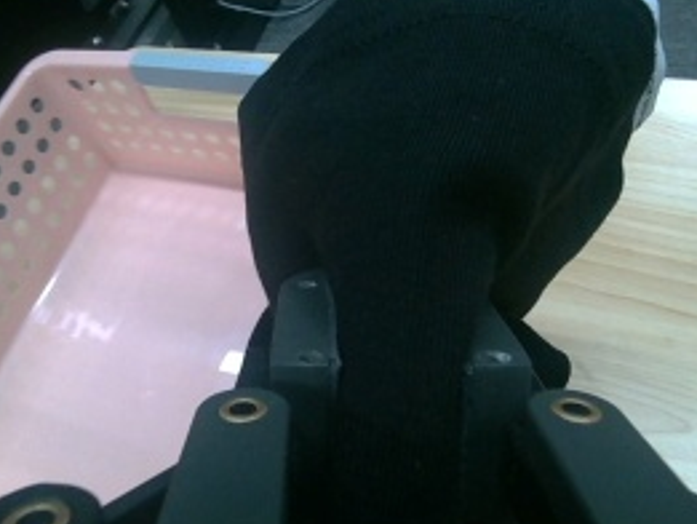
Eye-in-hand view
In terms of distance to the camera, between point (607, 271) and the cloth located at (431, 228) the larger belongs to point (607, 271).
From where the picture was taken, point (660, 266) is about twenty-six centimetres away.
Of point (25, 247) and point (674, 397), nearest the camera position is point (674, 397).
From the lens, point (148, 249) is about thirty-three centimetres away.
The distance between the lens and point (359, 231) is eight centimetres.
